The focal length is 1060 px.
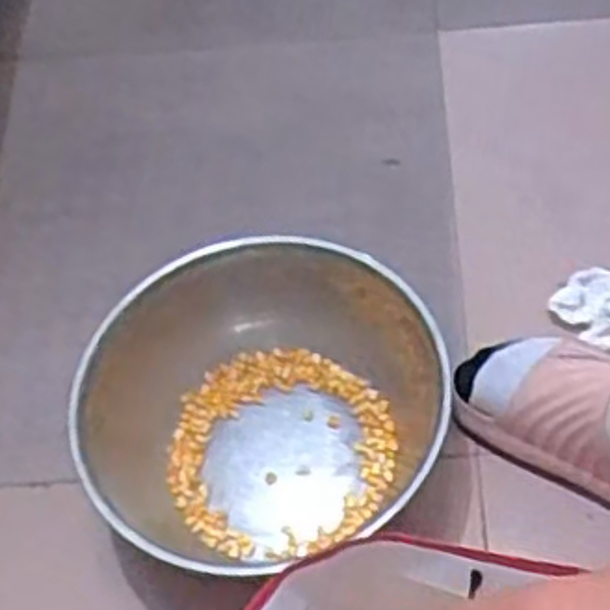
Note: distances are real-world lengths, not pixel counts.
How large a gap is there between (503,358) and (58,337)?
41.4 centimetres

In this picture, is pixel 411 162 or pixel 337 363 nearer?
pixel 337 363

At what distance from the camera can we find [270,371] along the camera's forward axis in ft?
3.013

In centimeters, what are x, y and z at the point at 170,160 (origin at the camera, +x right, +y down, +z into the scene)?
(-13.5, -14.6, 109.1)

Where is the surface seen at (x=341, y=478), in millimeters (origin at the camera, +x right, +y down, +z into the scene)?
(30, 140, 858)

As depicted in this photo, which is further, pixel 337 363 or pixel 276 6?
pixel 276 6

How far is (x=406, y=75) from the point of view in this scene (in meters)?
1.143

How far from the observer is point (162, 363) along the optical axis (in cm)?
90.4

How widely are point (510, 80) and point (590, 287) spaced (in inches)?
13.01

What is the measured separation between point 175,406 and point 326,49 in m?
0.474

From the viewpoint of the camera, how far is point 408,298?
83.6 centimetres

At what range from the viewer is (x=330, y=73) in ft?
3.779

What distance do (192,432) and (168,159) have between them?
32.3 centimetres

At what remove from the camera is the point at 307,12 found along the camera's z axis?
1213mm

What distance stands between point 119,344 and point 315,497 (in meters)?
0.202

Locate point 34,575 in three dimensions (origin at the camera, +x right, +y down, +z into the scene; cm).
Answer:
(-21.3, 21.4, 86.1)

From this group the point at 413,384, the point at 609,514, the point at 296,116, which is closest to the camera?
the point at 609,514

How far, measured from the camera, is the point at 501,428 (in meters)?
0.836

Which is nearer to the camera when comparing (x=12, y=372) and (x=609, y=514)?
(x=609, y=514)

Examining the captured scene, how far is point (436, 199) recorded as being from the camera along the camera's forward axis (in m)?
1.032

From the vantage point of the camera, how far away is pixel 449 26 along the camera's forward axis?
1.171 metres

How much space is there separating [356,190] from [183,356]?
0.831 ft

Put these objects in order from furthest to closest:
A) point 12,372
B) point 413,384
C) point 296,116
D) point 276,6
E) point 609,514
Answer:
point 276,6 → point 296,116 → point 12,372 → point 413,384 → point 609,514
